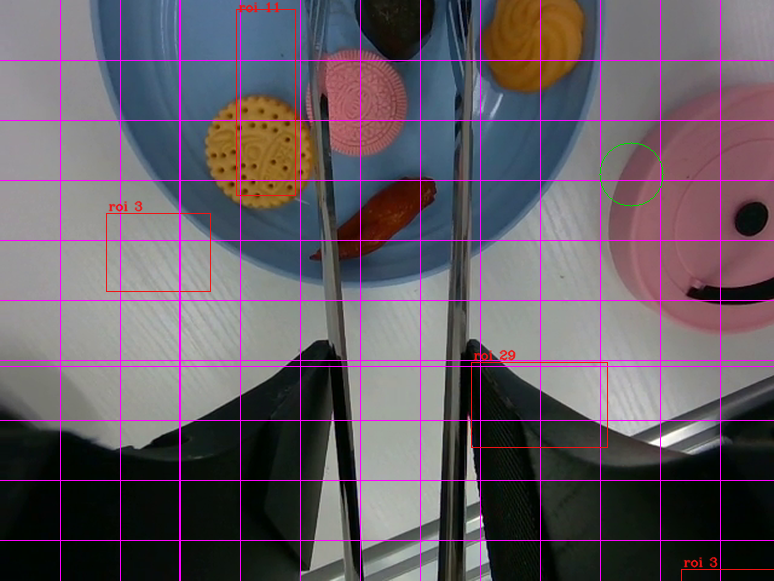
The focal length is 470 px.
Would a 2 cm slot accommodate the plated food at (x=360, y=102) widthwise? no
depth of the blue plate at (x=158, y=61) roughly 19.6 cm
